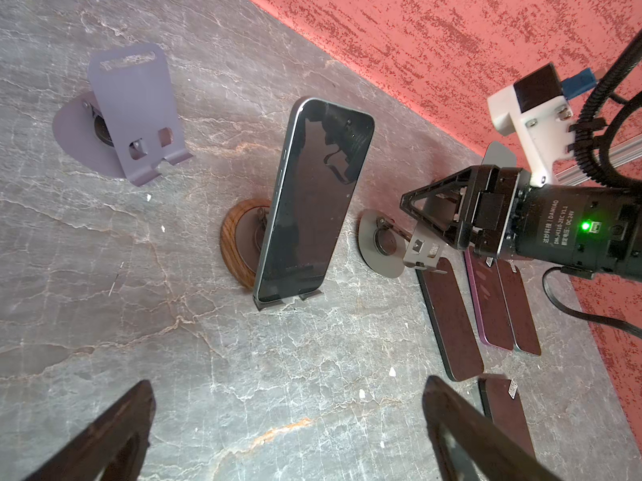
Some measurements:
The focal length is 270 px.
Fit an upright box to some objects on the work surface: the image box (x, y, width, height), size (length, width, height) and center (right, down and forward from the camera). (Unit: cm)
1. purple phone stand: [53, 43, 140, 143]; [10.0, 6.3, 7.9]; [-15.3, -9.5, 19.1] cm

